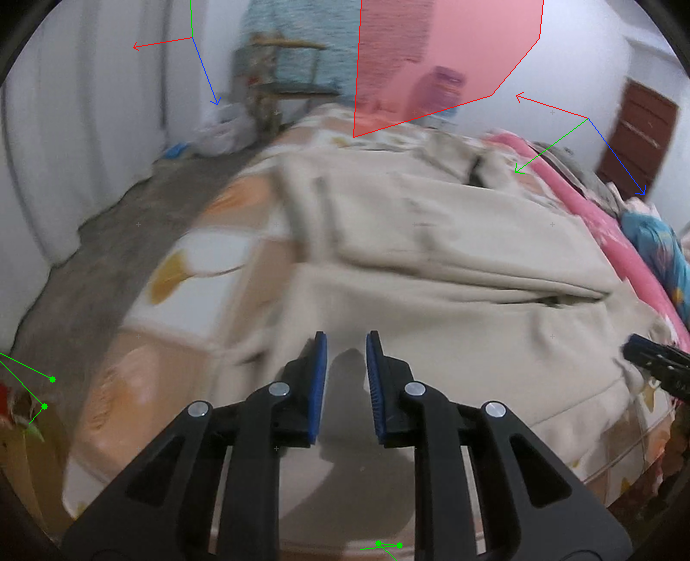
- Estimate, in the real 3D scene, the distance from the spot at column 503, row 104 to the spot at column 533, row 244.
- 87 inches
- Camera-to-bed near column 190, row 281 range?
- 6 inches
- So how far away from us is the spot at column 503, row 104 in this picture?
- 62 inches
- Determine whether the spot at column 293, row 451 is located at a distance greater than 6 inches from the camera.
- No
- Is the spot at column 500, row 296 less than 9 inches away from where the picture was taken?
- Yes
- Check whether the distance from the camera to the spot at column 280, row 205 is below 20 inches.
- Yes
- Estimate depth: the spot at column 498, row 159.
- 14 inches
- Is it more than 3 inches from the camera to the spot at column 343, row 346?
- Yes
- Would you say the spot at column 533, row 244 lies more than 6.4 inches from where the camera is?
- Yes
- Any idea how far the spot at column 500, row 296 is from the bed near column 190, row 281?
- 9 inches
